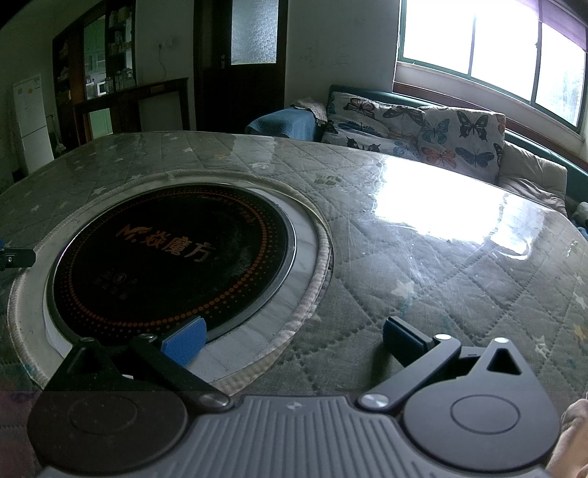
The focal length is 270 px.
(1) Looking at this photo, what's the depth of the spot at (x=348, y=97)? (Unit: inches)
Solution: The camera is 59.6 in from the spot at (x=348, y=97).
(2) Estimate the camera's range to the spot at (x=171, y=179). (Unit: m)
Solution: About 0.323 m from the camera.
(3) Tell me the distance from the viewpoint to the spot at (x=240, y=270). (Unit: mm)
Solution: The depth is 197 mm.
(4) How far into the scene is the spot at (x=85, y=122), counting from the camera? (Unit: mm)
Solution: The spot at (x=85, y=122) sits about 2286 mm away.
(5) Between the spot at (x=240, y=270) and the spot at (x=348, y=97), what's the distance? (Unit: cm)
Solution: That's roughly 170.6 cm.
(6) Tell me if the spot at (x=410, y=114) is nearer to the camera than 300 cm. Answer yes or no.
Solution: yes
